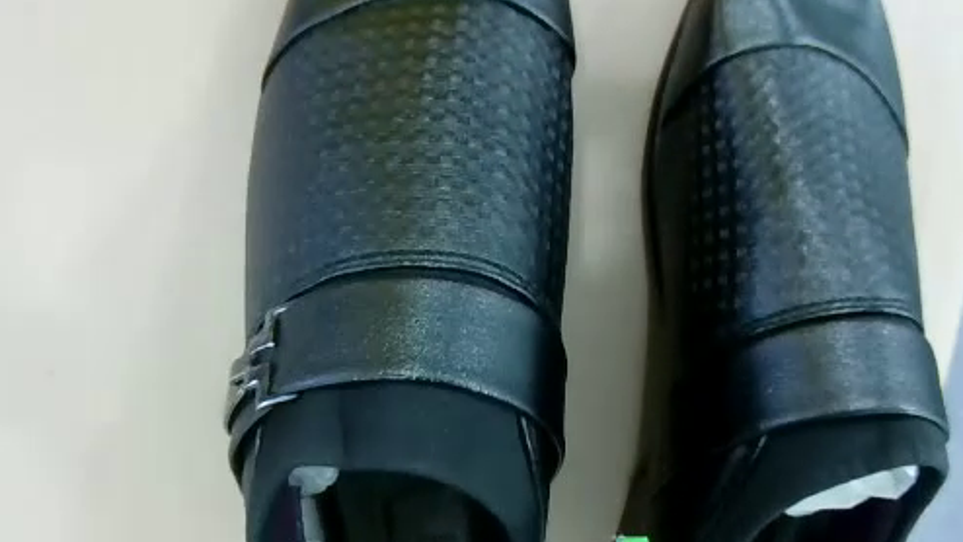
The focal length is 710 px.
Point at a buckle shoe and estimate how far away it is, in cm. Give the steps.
Pixel: (402, 182)
Edge pixels: (246, 339), (564, 348)
Size in pixels = √((564 - 246)² + (348 - 339)²) = 318 px
True size ≈ 6.9 cm
Distance = focal length × true size / size in pixels = 710 × 6.9 / 318 = 15.4 cm
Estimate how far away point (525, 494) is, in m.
0.14
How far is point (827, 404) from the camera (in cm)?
13.7
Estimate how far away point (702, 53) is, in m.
0.17
